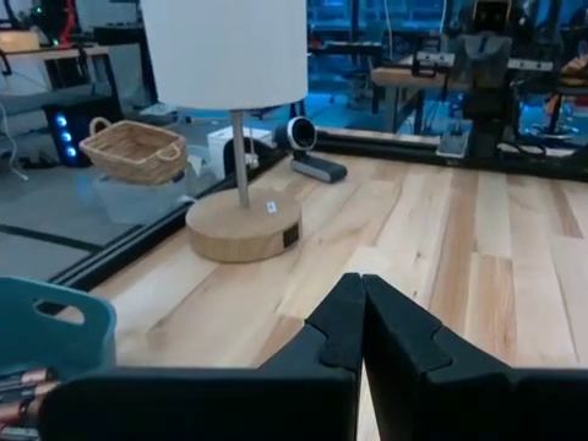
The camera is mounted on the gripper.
Input: Estimate how far from the lens the spot at 540,292 is.
Output: The spot at 540,292 sits about 14.0 inches away.
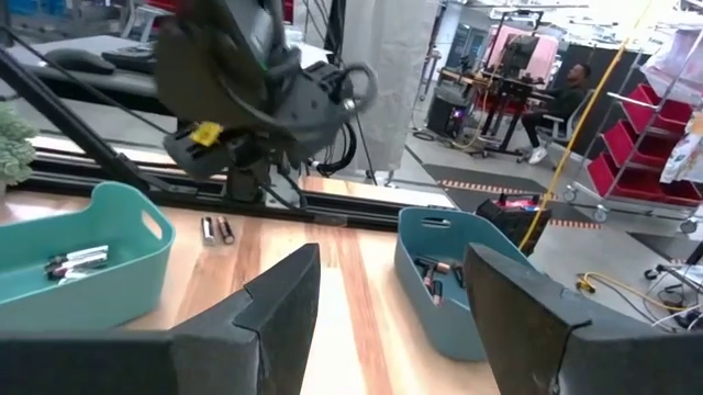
Input: Estimate how far from the lens the spot at 458,282 is.
Output: The spot at 458,282 sits about 19.4 inches away.
